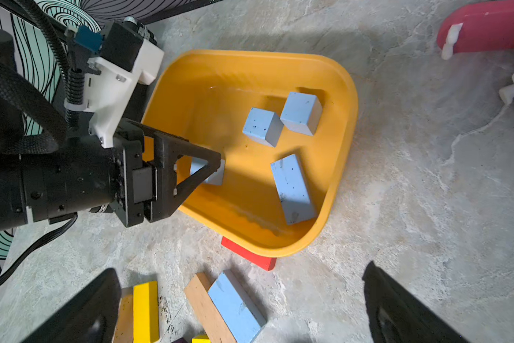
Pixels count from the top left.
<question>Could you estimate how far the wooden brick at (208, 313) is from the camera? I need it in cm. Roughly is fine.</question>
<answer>Around 25 cm.</answer>
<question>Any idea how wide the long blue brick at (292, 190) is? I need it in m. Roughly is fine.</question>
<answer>0.03 m</answer>
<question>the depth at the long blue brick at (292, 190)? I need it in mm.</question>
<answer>About 241 mm.</answer>
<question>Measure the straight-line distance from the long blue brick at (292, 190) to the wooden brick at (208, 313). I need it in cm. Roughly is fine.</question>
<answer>Close to 15 cm.</answer>
